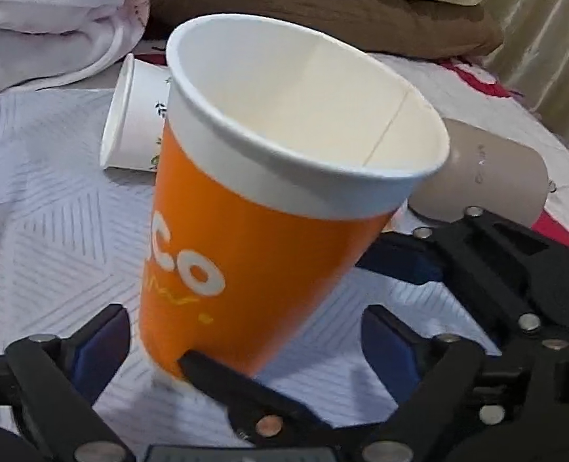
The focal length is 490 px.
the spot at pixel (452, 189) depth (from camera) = 32.5 centimeters
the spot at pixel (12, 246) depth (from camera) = 20.8 centimeters
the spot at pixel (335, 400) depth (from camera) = 21.9 centimeters
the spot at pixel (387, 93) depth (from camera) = 15.4 centimeters
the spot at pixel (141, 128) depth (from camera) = 24.3 centimeters
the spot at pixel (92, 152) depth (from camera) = 27.8 centimeters
